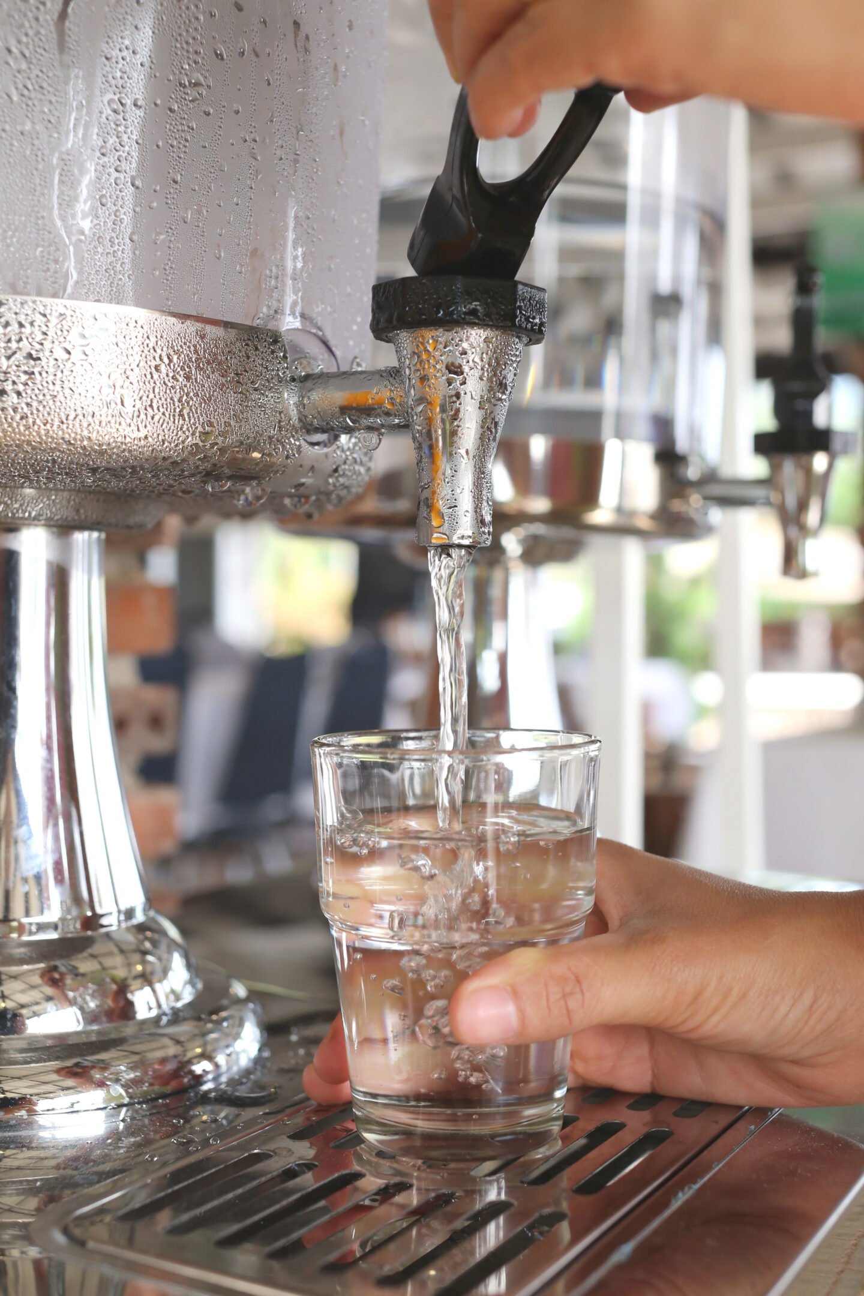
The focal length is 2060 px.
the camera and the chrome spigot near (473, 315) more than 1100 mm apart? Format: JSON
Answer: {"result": false}
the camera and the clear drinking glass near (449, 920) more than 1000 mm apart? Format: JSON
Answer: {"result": false}
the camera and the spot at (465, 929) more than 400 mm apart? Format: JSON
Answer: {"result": true}
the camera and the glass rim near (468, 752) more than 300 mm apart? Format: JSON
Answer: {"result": true}
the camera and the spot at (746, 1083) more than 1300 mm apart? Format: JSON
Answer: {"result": false}
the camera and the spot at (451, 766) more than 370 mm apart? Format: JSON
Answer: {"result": true}
